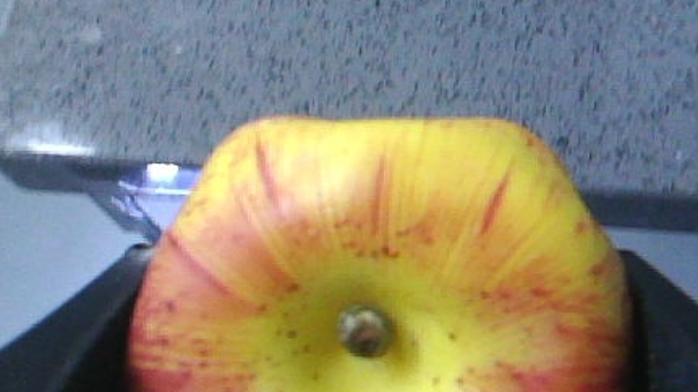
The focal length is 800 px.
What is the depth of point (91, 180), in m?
0.301
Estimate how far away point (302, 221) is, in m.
0.092
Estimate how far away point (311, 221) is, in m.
0.092
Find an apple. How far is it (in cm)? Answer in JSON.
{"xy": [379, 329], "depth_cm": 9.4}
